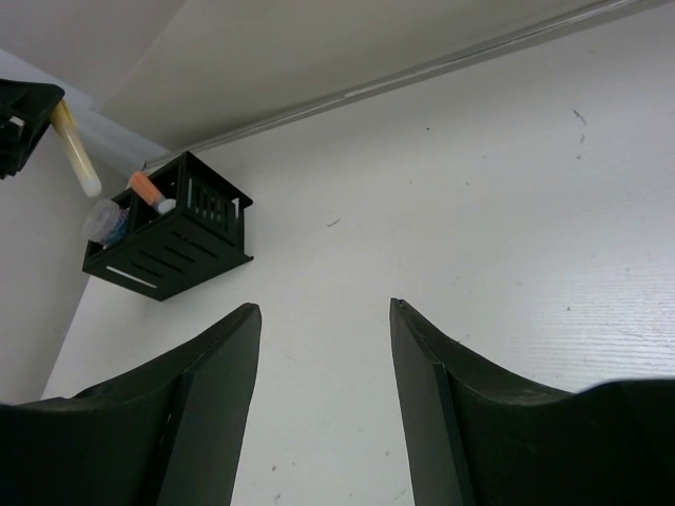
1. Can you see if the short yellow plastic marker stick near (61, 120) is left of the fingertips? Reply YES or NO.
YES.
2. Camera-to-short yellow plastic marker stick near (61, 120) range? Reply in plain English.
It's 40.2 cm away.
